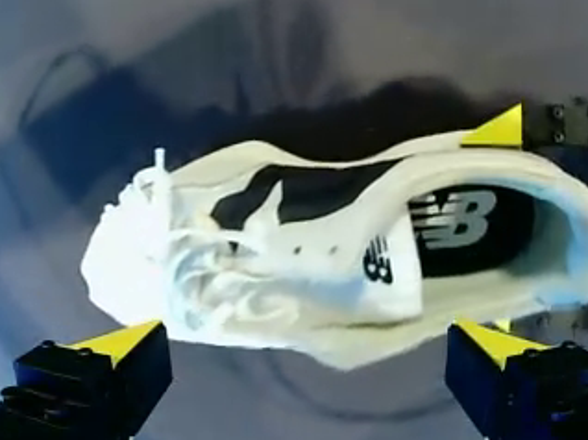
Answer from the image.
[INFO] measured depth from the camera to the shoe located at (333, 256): 14.3 cm
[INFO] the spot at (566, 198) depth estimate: 12.2 cm
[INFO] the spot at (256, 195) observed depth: 18.8 cm
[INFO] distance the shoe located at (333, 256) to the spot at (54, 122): 25.9 cm
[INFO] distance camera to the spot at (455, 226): 19.1 cm
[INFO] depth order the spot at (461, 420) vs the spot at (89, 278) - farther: the spot at (461, 420)
